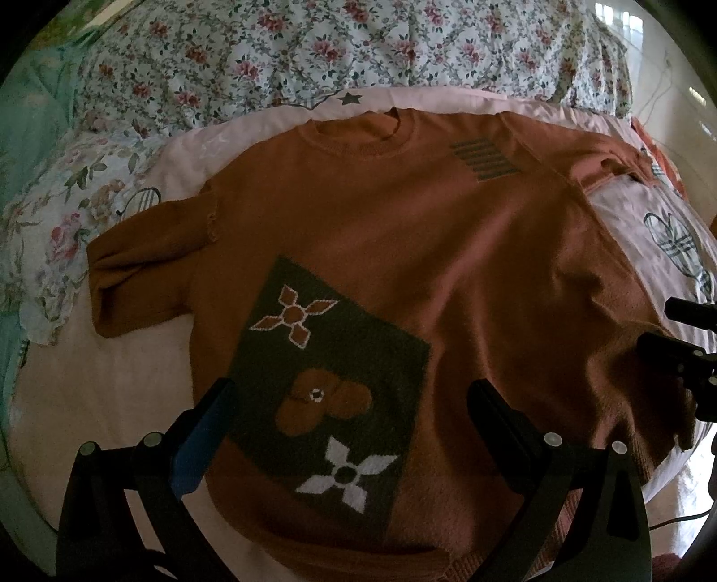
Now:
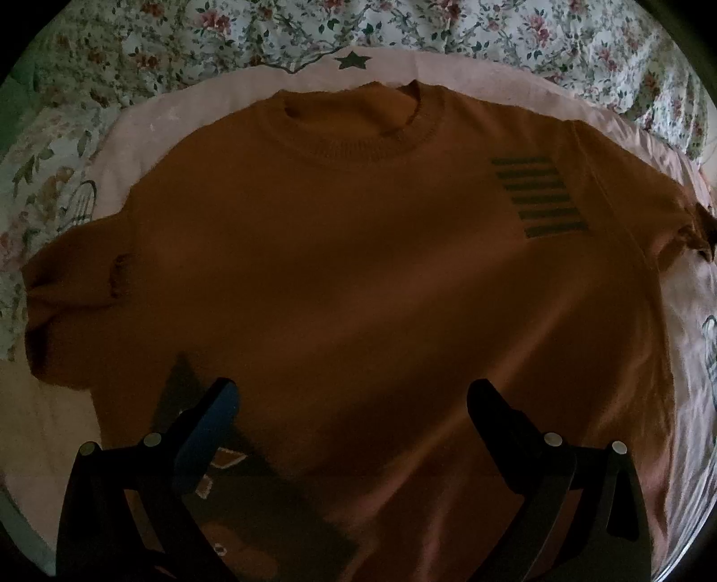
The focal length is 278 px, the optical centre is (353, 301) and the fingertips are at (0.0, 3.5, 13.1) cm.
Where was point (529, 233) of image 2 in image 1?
[480, 178]
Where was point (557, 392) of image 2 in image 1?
[521, 250]
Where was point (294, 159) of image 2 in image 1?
[332, 156]
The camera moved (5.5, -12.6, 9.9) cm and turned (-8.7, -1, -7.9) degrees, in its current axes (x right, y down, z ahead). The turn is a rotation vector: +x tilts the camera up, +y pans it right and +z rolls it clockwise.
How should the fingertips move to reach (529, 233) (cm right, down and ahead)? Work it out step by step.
Match in image 1: (480, 178)
Lens distortion: too large to triangulate
Estimated depth ≈ 17.6 cm
Right of the camera ≈ 13.4 cm
Down from the camera ≈ -5.2 cm
Offset = (right, down, depth) - fingertips = (13.4, -5.2, 17.6) - (0.0, 3.5, 13.1) = (13.4, -8.7, 4.5) cm
If I closed now, would that point be between the fingertips? no
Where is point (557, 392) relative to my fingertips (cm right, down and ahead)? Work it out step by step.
Match in image 1: (521, 250)
Lens distortion: too large to triangulate
Estimated depth ≈ 13.7 cm
Right of the camera ≈ 13.2 cm
Down from the camera ≈ 5.9 cm
Offset = (right, down, depth) - fingertips = (13.2, 5.9, 13.7) - (0.0, 3.5, 13.1) = (13.2, 2.4, 0.6) cm
If I closed now, would that point be between the fingertips? no
